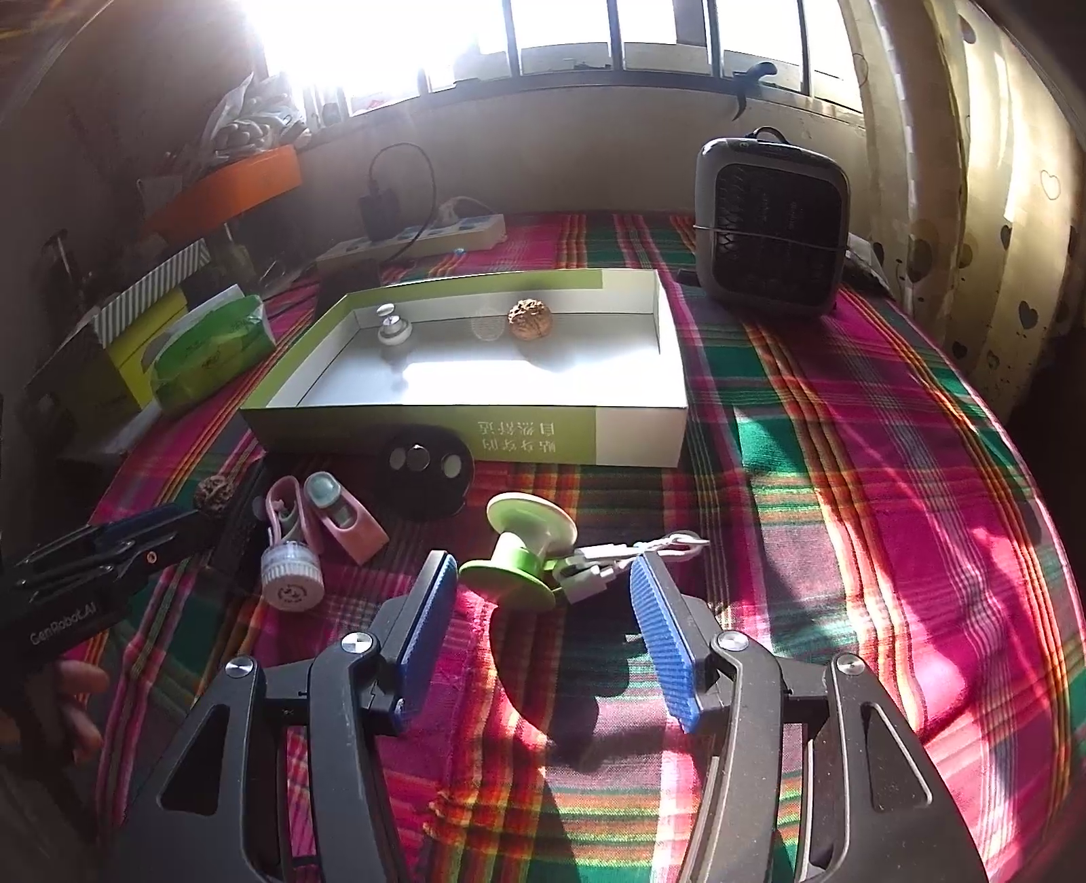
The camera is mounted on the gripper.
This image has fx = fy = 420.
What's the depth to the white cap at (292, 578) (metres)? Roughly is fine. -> About 0.13 metres.
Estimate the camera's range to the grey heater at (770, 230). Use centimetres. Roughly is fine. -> About 22 centimetres.
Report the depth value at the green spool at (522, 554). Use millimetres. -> About 132 millimetres.
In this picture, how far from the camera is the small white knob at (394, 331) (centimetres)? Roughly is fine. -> About 27 centimetres.
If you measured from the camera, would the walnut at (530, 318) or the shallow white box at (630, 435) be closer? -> The shallow white box.
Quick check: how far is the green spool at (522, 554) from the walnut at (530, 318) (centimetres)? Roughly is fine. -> About 16 centimetres.
